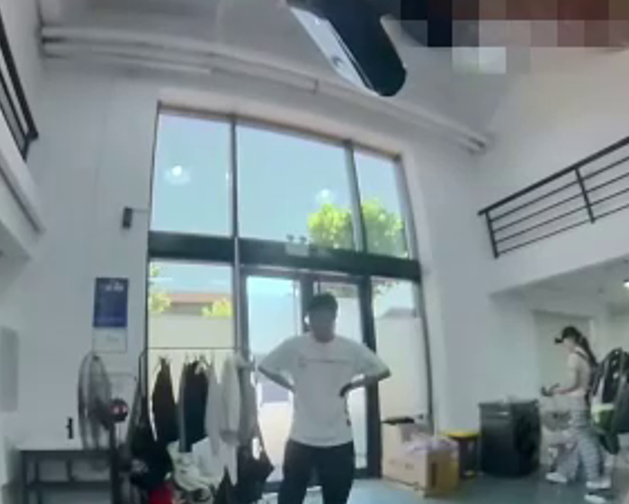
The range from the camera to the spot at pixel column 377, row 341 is 15 ft.
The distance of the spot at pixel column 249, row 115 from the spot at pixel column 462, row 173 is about 13 ft.
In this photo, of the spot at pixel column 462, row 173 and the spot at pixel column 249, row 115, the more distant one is the spot at pixel column 462, row 173.
